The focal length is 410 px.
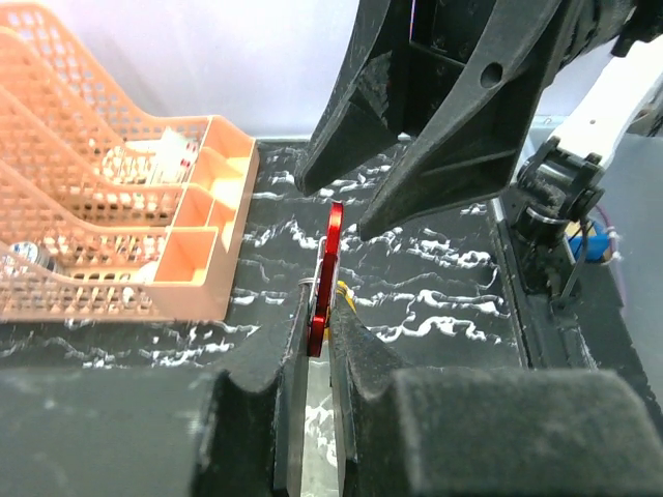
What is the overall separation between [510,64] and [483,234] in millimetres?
466

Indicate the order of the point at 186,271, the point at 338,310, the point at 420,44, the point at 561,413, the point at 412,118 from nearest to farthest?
the point at 561,413 < the point at 338,310 < the point at 420,44 < the point at 412,118 < the point at 186,271

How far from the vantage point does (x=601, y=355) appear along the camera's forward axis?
457 millimetres

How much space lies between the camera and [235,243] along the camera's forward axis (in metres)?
0.577

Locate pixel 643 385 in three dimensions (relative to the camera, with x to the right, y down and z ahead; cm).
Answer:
(34.6, 14.5, 43.4)

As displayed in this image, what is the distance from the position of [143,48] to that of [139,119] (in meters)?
0.130

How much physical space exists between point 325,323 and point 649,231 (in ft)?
2.080

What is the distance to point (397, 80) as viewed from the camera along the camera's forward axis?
0.675ft

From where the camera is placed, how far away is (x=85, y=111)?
0.566 meters

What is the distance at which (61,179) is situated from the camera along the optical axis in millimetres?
562

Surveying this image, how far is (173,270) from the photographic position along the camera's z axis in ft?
1.681

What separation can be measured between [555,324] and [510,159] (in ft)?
1.252

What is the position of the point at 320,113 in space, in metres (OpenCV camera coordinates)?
(-0.006, -0.256, 0.754)

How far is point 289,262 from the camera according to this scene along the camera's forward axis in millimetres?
573

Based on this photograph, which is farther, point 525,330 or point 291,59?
point 291,59

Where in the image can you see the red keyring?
[326, 271]

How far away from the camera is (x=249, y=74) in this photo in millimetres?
705

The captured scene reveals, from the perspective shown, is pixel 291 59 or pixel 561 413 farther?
pixel 291 59

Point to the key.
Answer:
[342,287]
